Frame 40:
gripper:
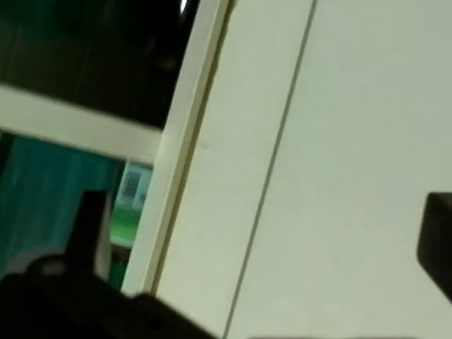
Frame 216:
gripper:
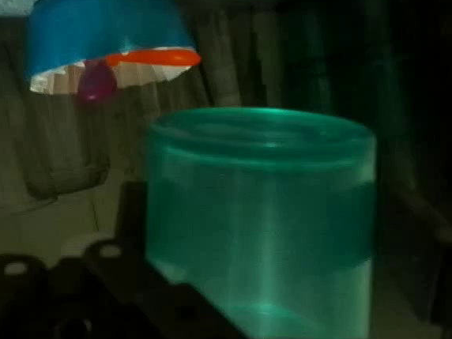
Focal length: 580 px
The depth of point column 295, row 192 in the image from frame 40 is 294 mm.
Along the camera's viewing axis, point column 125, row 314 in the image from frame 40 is 93 mm out.
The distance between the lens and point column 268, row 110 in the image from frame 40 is 308 mm.
